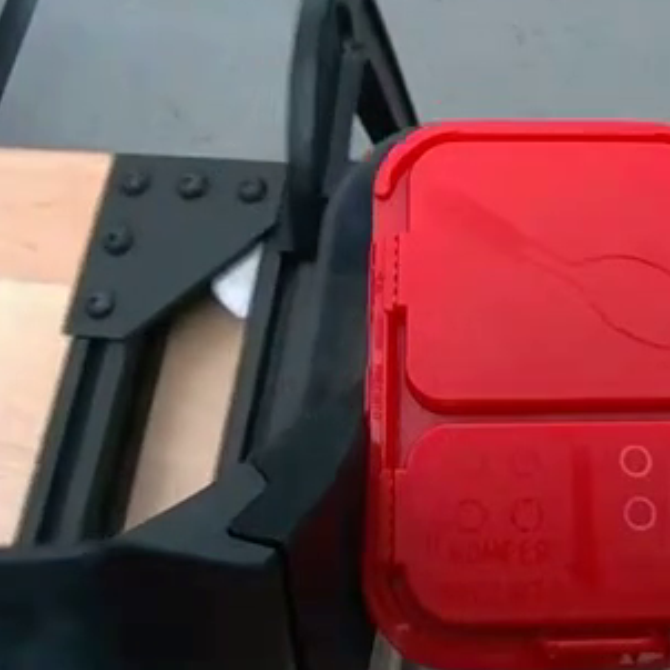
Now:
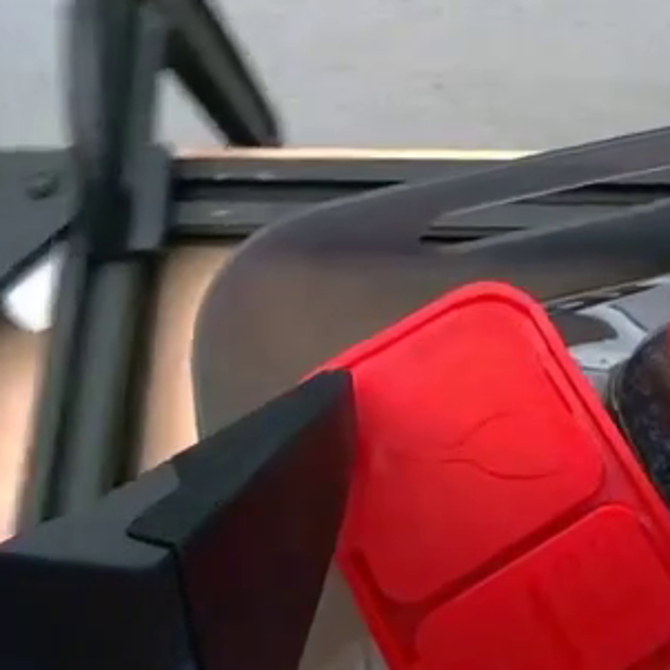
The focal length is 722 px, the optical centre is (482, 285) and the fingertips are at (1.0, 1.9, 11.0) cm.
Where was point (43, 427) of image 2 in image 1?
[239, 404]
